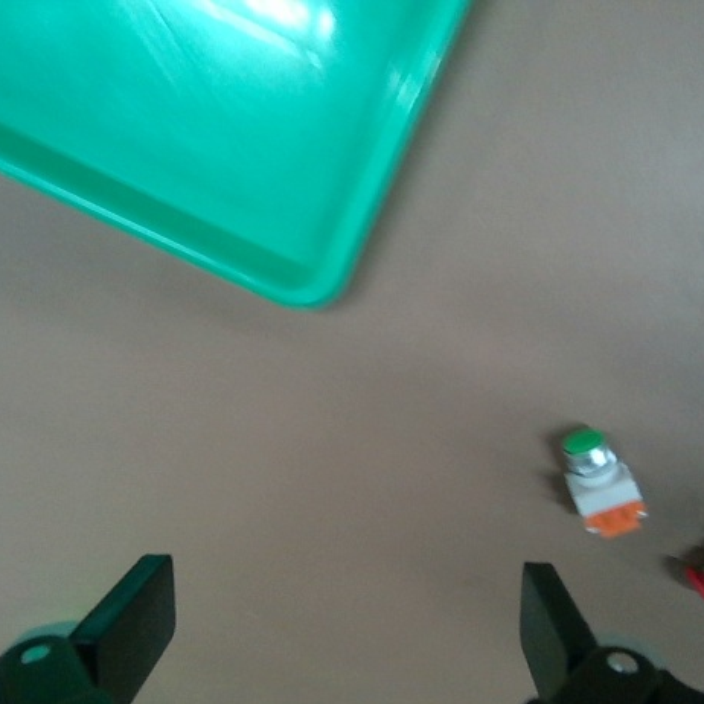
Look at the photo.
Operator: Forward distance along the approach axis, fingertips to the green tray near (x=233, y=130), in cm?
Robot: 18.1 centimeters
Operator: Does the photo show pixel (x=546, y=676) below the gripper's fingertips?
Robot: yep
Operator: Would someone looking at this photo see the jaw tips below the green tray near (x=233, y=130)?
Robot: yep
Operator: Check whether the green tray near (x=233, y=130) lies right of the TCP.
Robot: nope
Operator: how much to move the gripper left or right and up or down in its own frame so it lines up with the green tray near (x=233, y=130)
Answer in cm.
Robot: 7.5 centimeters left, then 18.2 centimeters up
